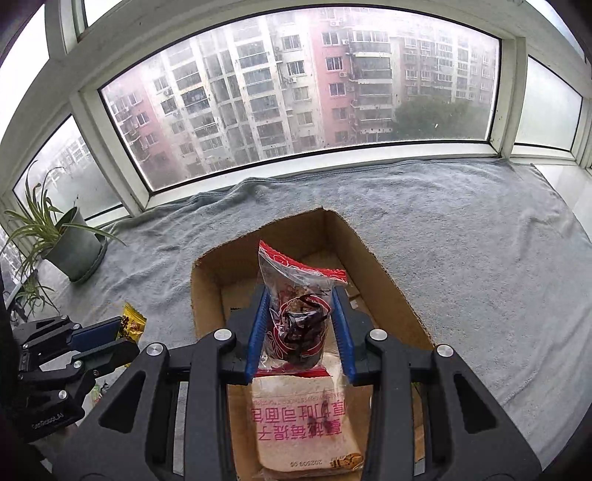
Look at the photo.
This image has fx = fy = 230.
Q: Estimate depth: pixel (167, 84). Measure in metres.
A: Somewhere near 0.290 m.
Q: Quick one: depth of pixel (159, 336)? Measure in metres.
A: Approximately 0.238 m.
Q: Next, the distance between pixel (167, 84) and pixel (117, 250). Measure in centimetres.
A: I'd say 34.8 cm.
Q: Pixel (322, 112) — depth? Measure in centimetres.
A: Looks like 36.7 cm.
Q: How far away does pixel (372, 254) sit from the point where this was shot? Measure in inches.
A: Depth: 7.9 in.
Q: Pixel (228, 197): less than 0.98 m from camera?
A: Yes.
